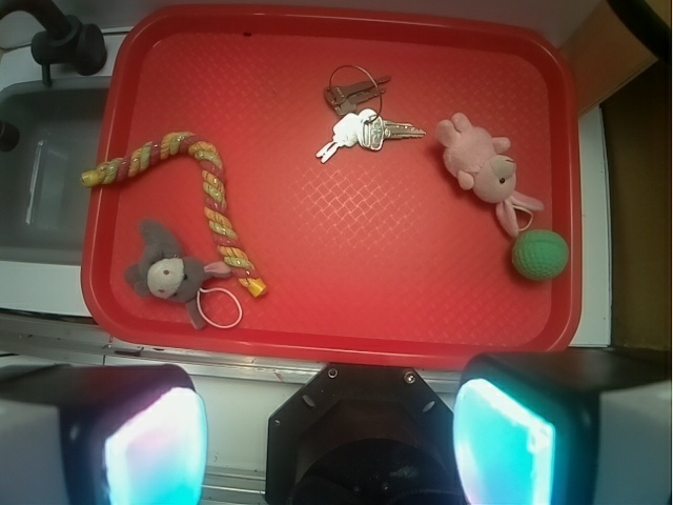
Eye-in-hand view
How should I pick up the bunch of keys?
By the metal ring
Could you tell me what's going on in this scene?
A tray holds a twisted rope, a bunch of keys, two small plush toys and a textured ball. There is a sink off to the left, and the glowing parts of a gripper show at the bottom.
how about the sink at (37,167), is it farther than 9 inches from the camera
yes
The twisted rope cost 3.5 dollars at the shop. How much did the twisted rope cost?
3.5 dollars
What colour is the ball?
The ball is green.
